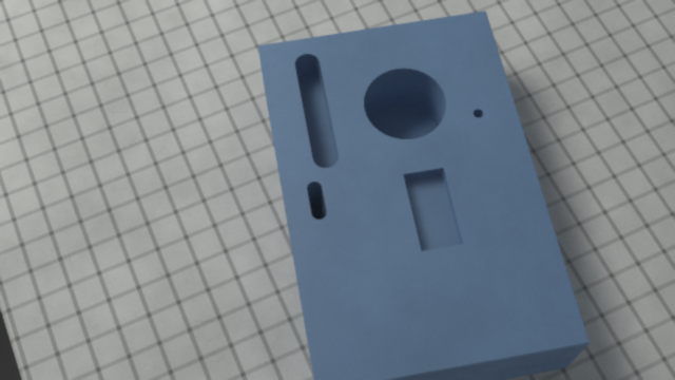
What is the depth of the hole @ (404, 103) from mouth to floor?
Approximately 4cm
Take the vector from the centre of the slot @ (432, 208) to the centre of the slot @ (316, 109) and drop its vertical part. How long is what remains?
Approximately 9cm
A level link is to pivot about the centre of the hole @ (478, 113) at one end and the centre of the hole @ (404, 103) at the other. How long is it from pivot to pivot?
Approximately 4cm
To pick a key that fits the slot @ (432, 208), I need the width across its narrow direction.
Approximately 2cm
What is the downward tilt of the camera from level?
Approximately 65°
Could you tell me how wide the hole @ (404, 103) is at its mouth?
Approximately 5cm
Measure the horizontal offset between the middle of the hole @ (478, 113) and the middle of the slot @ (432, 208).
Approximately 7cm
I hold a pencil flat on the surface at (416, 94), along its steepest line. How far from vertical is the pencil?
Approximately 0°
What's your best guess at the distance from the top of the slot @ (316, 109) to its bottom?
Approximately 2cm
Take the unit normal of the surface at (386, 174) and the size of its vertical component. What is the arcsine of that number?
Approximately 90°
